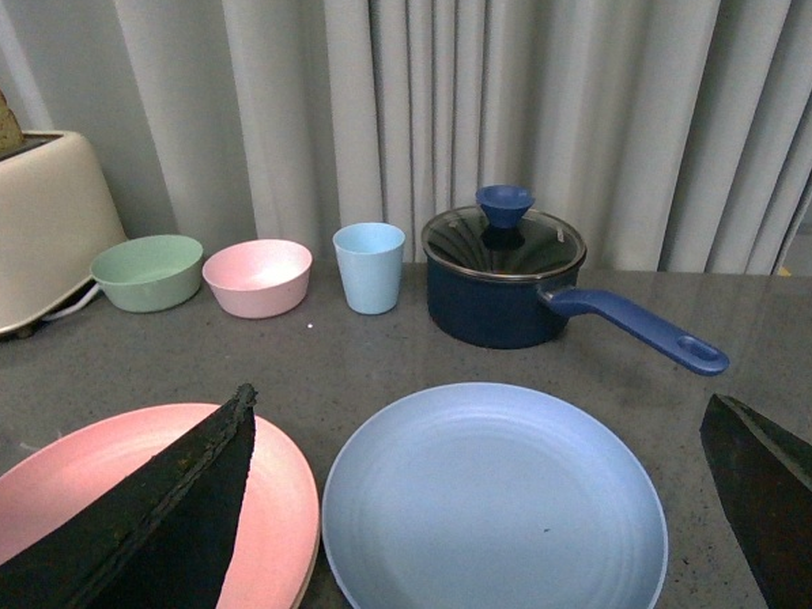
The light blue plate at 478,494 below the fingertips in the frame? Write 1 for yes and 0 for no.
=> 1
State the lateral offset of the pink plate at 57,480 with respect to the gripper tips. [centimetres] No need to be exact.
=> 27 centimetres to the left
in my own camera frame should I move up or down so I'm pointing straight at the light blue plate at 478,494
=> down
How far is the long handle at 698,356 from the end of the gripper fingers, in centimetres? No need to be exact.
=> 33 centimetres
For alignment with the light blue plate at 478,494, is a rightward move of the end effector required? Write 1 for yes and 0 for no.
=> 1
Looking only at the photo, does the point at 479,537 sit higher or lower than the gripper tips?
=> lower
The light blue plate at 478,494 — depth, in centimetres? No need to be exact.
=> 39 centimetres
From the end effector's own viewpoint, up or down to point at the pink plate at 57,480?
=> down
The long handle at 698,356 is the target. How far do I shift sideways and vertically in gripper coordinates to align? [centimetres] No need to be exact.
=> 18 centimetres to the right, 16 centimetres down
